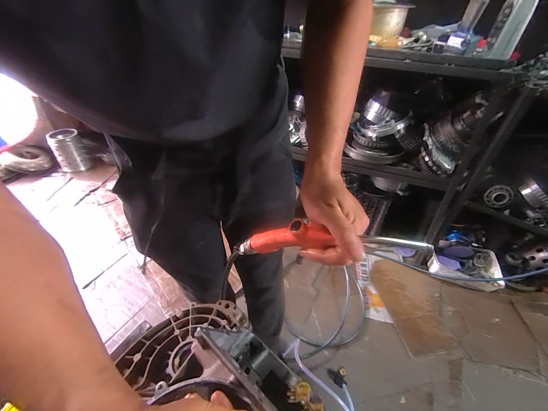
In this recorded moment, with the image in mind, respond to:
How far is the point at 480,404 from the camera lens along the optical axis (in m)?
0.902

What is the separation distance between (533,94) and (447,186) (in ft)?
1.191

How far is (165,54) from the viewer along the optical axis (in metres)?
0.200

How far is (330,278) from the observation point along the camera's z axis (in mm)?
1228

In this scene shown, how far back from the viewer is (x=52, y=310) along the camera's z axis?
0.700ft

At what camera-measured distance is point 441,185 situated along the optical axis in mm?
1028

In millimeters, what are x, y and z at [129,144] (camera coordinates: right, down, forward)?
(-227, -95, 409)

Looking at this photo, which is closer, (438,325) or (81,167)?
(438,325)

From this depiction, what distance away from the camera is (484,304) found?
3.843 feet

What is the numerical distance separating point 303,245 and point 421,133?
3.337ft

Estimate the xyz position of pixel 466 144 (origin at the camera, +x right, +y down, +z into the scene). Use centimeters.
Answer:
(71.8, -22.7, 97.4)

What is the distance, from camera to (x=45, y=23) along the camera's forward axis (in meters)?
0.159

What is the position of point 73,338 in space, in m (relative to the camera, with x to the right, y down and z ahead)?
(-0.163, 0.108, 0.212)

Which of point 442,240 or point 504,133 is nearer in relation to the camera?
point 504,133

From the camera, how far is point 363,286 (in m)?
1.204

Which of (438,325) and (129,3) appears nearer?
(129,3)

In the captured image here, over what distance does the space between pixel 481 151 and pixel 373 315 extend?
77.9cm

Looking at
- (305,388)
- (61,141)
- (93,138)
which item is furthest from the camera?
(93,138)

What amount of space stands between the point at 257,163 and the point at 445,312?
117.9 cm

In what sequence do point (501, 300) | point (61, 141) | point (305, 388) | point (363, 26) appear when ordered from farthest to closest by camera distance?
point (61, 141) → point (501, 300) → point (305, 388) → point (363, 26)

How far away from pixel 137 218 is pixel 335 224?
36.4 cm

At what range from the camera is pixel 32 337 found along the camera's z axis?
0.637 ft

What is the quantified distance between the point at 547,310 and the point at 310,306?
1.127 metres
